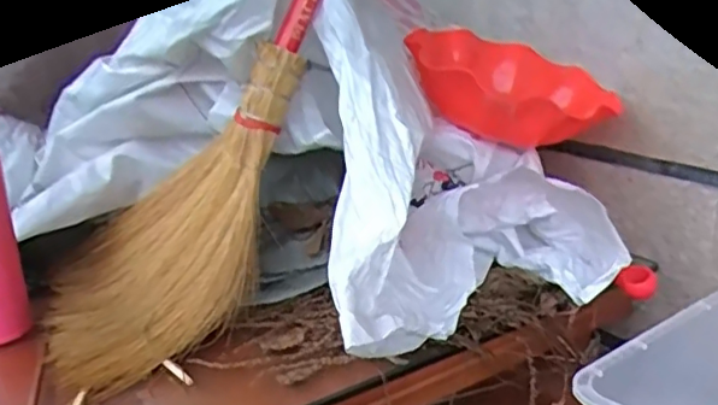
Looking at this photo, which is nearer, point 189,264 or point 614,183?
point 189,264

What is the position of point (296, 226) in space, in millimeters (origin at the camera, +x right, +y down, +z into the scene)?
(-68, 26, 753)

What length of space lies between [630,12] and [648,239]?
0.24m

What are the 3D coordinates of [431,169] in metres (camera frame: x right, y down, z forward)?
(0.077, -0.035, 0.732)

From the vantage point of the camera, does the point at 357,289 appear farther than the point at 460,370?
No

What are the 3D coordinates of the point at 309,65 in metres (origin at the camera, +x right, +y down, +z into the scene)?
(-0.049, -0.135, 0.683)

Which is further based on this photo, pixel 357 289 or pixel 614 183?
pixel 614 183

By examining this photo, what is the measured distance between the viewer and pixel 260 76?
66.4 centimetres

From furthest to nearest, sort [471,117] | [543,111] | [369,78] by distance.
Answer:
1. [471,117]
2. [543,111]
3. [369,78]

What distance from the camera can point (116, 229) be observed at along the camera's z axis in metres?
0.79

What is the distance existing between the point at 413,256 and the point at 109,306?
0.975ft

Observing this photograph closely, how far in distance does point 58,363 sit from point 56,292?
16.7 cm

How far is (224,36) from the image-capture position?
0.67m

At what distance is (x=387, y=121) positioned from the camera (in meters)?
0.57

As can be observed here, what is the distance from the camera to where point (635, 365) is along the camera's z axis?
1.287ft

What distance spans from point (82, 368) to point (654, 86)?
0.61m

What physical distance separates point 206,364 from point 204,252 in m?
0.11

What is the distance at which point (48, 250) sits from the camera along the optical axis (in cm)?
82.7

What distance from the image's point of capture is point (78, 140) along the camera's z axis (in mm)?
888

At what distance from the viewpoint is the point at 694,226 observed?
0.70 m

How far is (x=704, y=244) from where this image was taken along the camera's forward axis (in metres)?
0.70

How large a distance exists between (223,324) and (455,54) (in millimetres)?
394

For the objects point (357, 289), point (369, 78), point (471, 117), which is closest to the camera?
point (357, 289)
